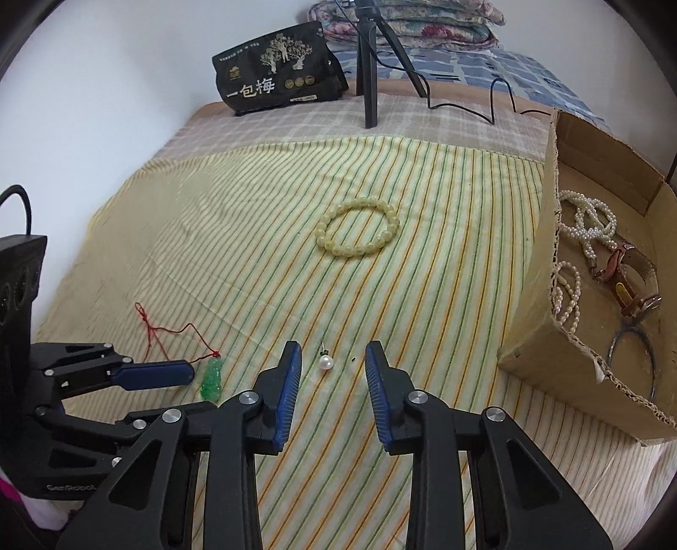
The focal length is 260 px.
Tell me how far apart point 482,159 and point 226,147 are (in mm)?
343

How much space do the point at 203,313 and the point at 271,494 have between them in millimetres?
135

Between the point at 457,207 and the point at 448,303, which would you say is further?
the point at 457,207

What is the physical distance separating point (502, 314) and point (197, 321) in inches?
8.22

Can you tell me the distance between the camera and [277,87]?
1.142ft

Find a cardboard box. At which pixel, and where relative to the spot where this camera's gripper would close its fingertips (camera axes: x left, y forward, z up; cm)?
[550, 330], offset (-7.8, -6.0, 1.9)

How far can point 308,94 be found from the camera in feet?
1.146

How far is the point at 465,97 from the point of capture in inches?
11.45

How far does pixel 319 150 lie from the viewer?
259 millimetres

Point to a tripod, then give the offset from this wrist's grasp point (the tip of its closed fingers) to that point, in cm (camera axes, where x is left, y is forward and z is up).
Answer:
[368,64], offset (-4.3, 10.9, 30.6)

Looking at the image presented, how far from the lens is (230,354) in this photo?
0.158 meters

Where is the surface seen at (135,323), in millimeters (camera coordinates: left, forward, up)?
(188, 194, -40)

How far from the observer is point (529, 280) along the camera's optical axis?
12.1cm

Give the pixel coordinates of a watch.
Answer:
[626, 284]

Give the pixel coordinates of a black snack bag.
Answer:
(279, 72)

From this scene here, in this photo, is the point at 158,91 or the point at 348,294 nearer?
the point at 348,294

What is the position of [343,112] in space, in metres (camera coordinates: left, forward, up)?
(-0.014, 0.314, 0.239)

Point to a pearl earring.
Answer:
[325,361]

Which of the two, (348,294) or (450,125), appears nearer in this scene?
(348,294)

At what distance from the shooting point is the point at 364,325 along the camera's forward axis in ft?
0.488

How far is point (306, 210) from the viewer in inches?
8.37

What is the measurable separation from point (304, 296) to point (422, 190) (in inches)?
4.98

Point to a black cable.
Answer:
(491,102)
